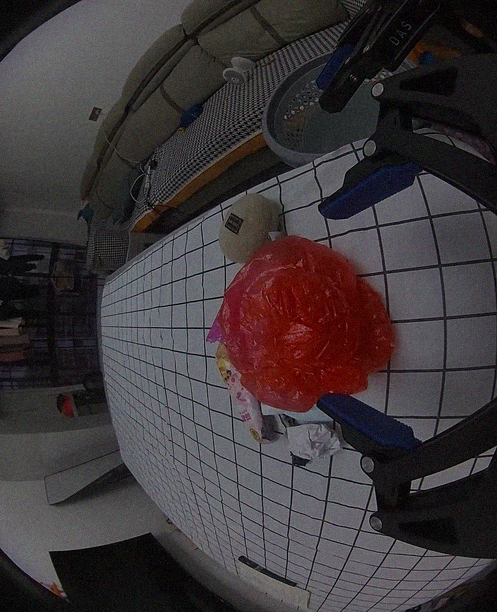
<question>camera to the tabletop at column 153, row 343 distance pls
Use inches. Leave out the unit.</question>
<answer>17.2</answer>
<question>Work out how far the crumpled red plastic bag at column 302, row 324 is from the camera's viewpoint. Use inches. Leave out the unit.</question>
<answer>5.1</answer>
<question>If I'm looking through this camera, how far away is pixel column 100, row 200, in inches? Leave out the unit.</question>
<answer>76.9</answer>
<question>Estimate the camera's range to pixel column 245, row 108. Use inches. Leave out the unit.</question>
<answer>27.2</answer>
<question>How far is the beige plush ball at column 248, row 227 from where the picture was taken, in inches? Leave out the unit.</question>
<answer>8.3</answer>
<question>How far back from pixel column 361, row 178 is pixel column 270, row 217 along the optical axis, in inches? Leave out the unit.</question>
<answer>5.6</answer>
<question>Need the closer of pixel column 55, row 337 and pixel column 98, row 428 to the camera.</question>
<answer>pixel column 98, row 428</answer>
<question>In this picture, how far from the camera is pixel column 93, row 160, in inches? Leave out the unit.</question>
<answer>58.8</answer>
